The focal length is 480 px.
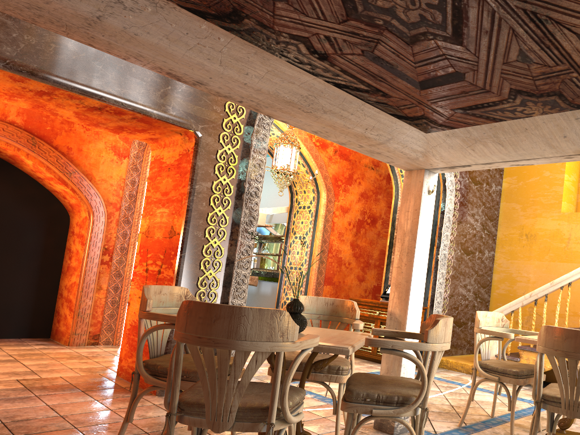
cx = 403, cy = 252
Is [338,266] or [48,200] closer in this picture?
[48,200]

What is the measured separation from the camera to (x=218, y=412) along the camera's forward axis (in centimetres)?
243

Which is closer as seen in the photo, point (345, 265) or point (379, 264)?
point (345, 265)

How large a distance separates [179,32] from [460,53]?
4.72 ft

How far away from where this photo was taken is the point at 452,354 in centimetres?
888

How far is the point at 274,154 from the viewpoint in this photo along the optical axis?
341 inches

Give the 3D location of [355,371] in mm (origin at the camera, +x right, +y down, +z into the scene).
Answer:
(-728, 1806, 7275)

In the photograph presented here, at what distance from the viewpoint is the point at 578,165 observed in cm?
966

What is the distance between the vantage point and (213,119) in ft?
16.9

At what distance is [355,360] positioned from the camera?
8314 millimetres

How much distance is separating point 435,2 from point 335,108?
1.39m

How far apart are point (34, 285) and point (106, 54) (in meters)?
4.70

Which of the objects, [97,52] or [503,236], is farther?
[503,236]

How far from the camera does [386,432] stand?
4.43 meters

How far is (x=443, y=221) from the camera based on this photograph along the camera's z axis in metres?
8.44

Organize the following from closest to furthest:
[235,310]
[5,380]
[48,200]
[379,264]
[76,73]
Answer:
1. [235,310]
2. [76,73]
3. [5,380]
4. [48,200]
5. [379,264]

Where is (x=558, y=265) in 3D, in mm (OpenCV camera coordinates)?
(2854, 248, 9017)

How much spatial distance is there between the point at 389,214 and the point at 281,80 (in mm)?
9199

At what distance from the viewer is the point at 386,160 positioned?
4371mm

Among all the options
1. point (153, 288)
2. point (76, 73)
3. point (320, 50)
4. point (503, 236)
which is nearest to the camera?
point (320, 50)

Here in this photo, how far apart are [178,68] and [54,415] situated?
310 centimetres

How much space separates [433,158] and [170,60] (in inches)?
85.4

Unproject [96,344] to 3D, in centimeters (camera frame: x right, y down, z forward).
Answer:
(-463, 139, 723)
